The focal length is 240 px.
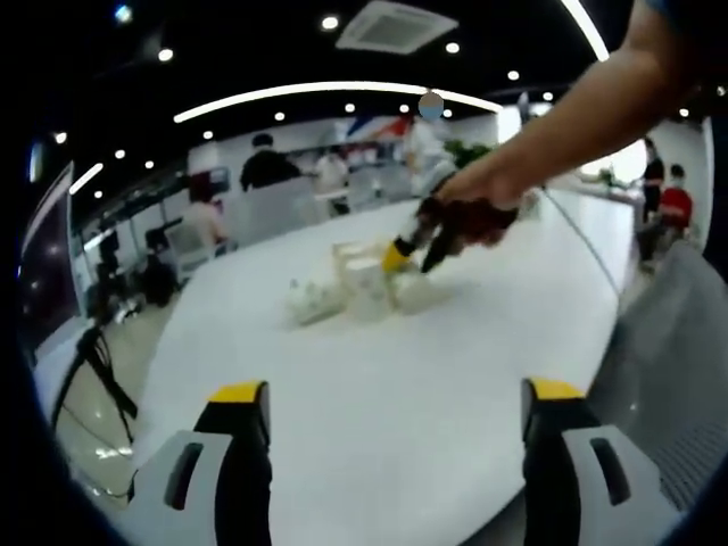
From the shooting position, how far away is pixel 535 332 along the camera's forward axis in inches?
10.62

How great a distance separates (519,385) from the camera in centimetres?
20.6

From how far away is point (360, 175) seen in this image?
288.7cm

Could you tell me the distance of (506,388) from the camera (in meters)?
0.207

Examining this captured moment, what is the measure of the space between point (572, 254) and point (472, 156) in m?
0.491

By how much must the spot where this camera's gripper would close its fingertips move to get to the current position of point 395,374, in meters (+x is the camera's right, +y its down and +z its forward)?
(0.010, 0.054, 0.129)

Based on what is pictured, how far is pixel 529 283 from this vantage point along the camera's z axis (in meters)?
0.378

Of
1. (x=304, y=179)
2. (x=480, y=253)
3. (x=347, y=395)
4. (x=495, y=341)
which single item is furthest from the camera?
(x=304, y=179)

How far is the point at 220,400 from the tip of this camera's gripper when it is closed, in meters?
0.085

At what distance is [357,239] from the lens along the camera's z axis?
0.768 metres

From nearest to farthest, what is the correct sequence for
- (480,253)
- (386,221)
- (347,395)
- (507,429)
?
(507,429), (347,395), (480,253), (386,221)

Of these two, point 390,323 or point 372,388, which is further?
point 390,323

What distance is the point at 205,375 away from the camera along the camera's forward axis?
0.859ft

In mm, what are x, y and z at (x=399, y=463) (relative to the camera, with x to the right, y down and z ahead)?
(9, 150, 157)

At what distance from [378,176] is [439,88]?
117.80 inches

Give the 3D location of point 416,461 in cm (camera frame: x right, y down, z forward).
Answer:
(2.3, 14.8, 15.7)

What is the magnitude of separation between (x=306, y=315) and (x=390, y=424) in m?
0.219

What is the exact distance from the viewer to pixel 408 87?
3.413 metres

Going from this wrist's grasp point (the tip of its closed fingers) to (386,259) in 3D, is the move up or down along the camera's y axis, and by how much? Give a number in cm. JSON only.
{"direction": "up", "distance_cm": 8.0}

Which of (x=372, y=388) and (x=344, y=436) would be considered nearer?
(x=344, y=436)

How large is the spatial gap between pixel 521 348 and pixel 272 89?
409.2 cm

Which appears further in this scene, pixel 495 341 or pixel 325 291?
pixel 325 291

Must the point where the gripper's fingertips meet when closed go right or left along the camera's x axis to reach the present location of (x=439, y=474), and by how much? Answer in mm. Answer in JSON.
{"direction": "right", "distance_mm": 43}

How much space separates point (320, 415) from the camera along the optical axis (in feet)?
0.690

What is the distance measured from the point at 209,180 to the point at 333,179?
7.748ft

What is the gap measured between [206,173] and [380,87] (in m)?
3.170

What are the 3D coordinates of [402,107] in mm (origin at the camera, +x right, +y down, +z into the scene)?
(349, -4480, 5127)
